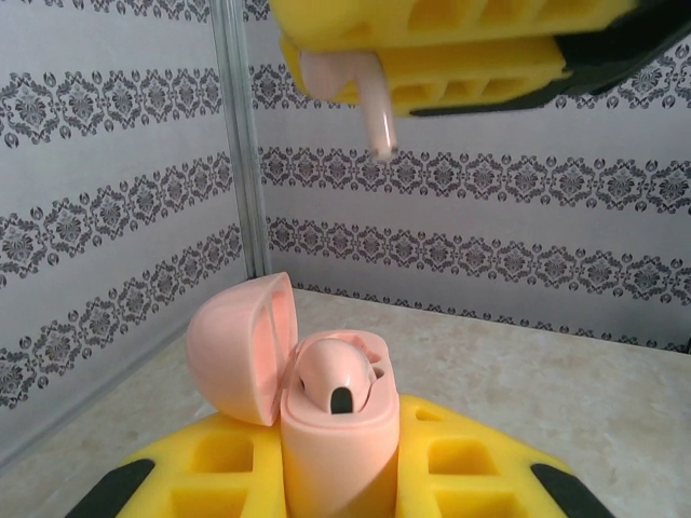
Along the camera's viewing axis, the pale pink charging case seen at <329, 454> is 63 mm out.
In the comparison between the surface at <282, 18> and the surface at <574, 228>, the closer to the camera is the surface at <282, 18>.
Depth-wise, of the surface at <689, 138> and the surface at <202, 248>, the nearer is the surface at <689, 138>.
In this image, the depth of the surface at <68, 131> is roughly 486 mm.
